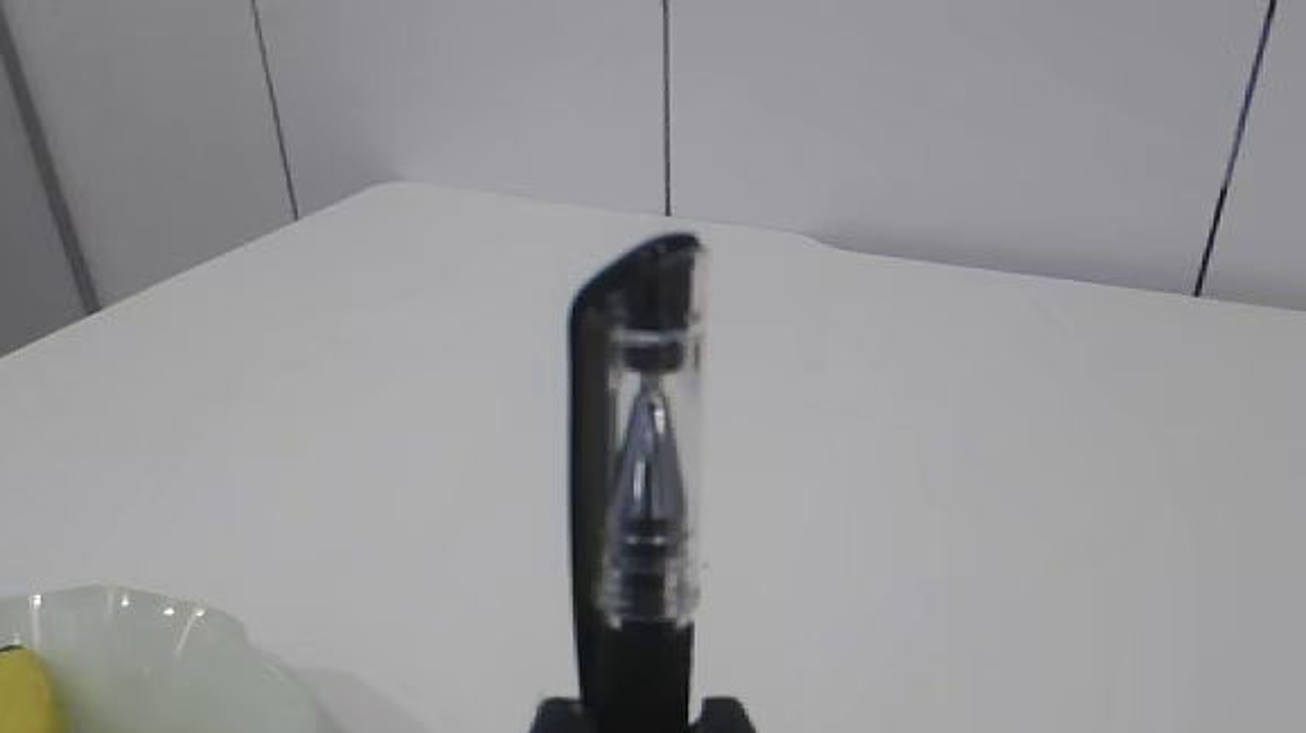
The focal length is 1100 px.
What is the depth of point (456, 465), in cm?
59.5
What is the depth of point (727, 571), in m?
0.504
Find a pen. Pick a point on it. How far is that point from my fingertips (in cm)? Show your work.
Where the fingertips would meet: pixel (634, 731), depth: about 12.1 cm
Pen: pixel (637, 314), depth: about 10.2 cm
Forward = object depth - fingertip depth = 10.2 - 12.1 = -1.9 cm
Right of the fingertips: about 0.0 cm
Down from the fingertips: about -4.2 cm
Total distance = sqrt(forward^2 + right^2 + down^2) = sqrt((-1.9)^2 + 0.0^2 + (-4.2)^2) = 4.6 cm
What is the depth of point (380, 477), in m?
0.587
